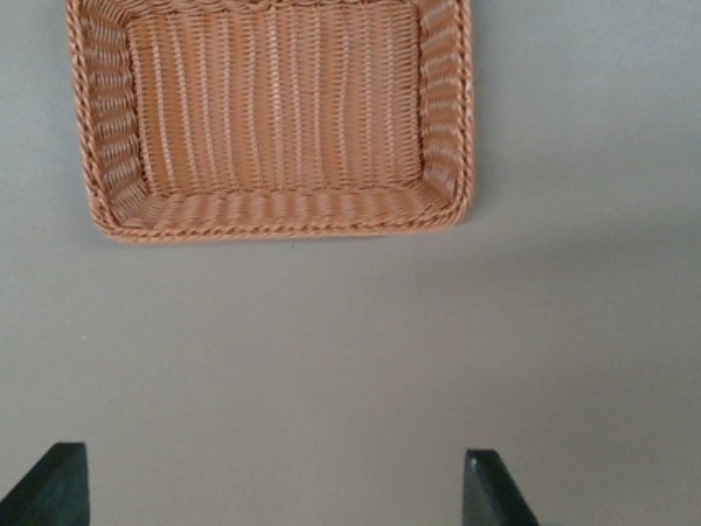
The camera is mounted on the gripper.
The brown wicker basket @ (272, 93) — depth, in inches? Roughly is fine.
24 inches.
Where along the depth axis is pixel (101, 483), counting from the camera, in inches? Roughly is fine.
27 inches.
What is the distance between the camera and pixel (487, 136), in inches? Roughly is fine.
24 inches.
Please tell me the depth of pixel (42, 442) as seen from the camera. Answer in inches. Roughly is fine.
27 inches.
